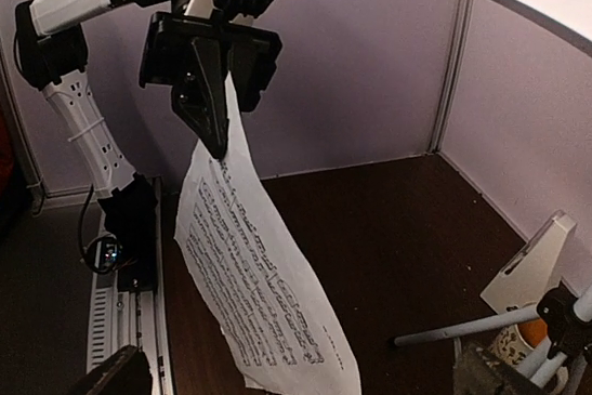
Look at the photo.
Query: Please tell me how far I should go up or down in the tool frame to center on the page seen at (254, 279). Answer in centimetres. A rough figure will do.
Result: Move the gripper 7 centimetres down.
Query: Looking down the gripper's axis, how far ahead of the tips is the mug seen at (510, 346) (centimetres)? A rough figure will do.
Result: 20 centimetres along the approach axis.
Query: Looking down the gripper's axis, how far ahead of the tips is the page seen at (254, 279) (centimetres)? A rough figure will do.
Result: 12 centimetres along the approach axis.
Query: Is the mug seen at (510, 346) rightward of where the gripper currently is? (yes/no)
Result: Yes.
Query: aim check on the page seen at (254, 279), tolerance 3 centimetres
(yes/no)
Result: No.
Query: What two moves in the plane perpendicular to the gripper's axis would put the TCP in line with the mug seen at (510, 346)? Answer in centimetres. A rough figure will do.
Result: Go 27 centimetres right and 27 centimetres down.
